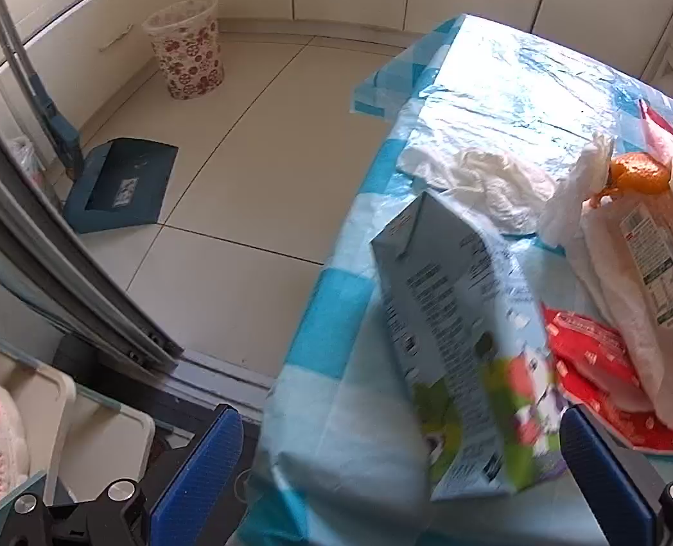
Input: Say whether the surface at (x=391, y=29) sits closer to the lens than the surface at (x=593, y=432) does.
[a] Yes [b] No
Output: b
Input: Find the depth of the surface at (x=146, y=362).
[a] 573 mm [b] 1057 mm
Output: a
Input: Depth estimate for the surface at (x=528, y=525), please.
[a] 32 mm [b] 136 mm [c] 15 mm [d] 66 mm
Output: b
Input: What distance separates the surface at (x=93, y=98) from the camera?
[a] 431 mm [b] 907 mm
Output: b
